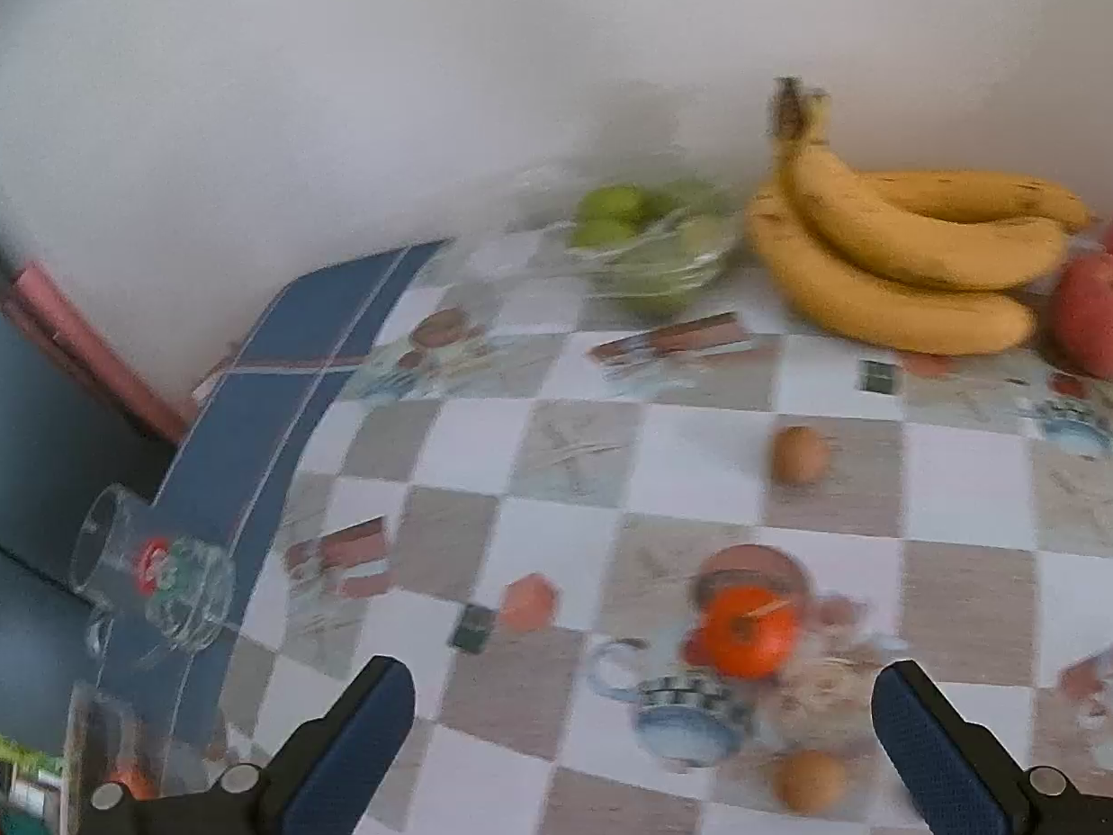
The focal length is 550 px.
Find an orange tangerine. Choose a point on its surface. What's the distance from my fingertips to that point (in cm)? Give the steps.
Where the fingertips would meet: pixel (637, 642), depth ~ 13.1 cm
Orange tangerine: pixel (746, 630), depth ~ 19.8 cm
Ahead = object depth - fingertip depth = 19.8 - 13.1 = 6.7 cm
Right of the fingertips ~ 4.0 cm
Down from the fingertips ~ 1.4 cm
Straight-line distance = sqrt(ahead**2 + right**2 + down**2) = sqrt(6.7**2 + 4.0**2 + 1.4**2) = 7.9 cm
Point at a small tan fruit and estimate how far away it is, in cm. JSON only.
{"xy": [809, 782], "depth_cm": 17.6}
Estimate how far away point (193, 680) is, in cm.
29.0
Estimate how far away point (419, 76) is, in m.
0.324
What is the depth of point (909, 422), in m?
0.250
